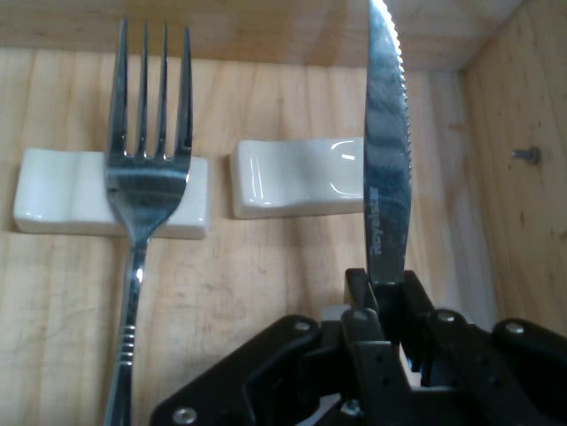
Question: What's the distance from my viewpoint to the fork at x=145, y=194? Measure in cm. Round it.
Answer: 21 cm, roughly.

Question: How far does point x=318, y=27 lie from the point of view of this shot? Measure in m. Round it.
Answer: It's about 0.24 m away.

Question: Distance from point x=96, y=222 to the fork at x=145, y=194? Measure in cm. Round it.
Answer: Around 2 cm.

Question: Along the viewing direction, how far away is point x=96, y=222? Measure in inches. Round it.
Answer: Somewhere near 8 in.

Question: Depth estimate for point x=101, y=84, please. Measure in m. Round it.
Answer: 0.25 m or so.

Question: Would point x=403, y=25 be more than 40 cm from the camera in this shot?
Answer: No.

